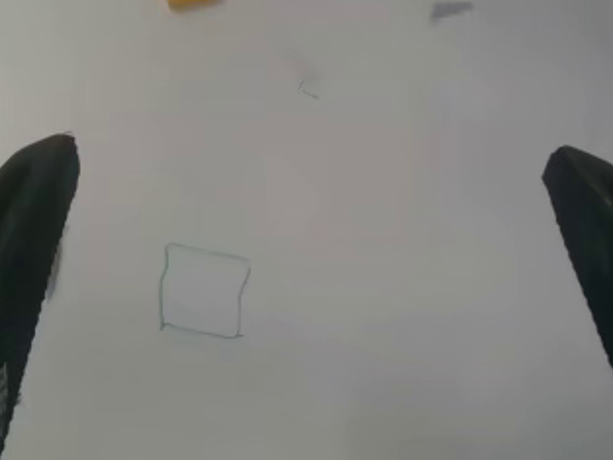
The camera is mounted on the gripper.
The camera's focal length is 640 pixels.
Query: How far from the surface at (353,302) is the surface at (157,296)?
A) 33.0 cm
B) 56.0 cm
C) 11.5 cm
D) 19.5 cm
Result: C) 11.5 cm
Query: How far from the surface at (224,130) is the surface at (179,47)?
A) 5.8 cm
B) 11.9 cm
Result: A) 5.8 cm
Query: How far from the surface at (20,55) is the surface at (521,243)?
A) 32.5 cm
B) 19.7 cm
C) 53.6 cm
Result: A) 32.5 cm
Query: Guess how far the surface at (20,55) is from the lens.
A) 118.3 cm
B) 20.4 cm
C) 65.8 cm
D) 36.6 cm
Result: D) 36.6 cm
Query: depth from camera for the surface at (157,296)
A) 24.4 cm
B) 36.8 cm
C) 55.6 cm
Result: B) 36.8 cm
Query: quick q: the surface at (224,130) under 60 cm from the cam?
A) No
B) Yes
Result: B) Yes
